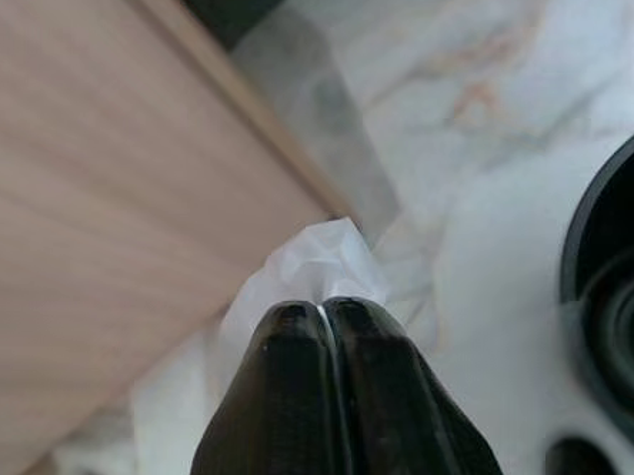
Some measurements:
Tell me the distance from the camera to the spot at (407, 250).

72.6 cm

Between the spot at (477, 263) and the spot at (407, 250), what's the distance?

8.3 cm

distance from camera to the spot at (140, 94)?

35.2 cm

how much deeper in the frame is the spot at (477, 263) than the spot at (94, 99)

36.5 cm

